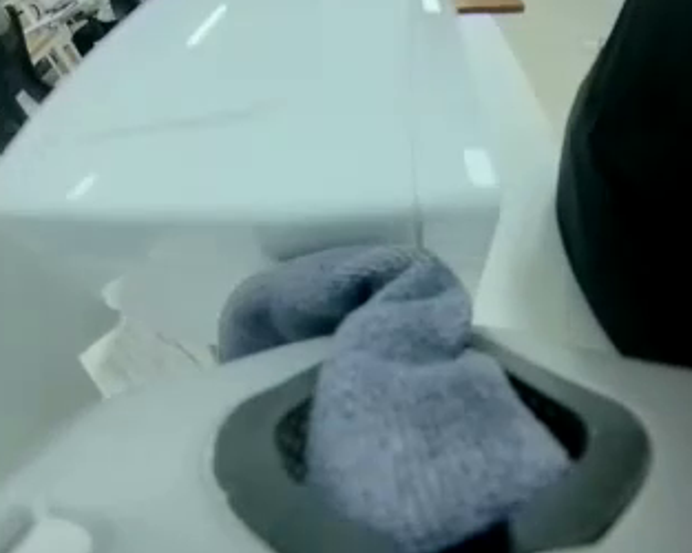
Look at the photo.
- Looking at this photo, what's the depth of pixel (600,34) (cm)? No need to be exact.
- about 147 cm
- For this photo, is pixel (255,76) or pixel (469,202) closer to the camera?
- pixel (469,202)
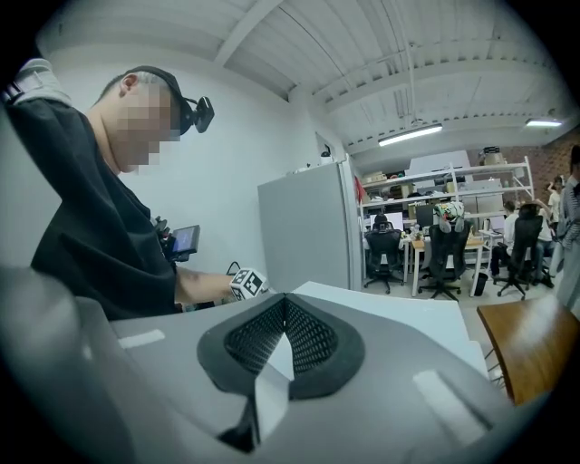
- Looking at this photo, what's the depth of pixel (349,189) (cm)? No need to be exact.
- about 55 cm
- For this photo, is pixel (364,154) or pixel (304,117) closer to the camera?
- pixel (304,117)
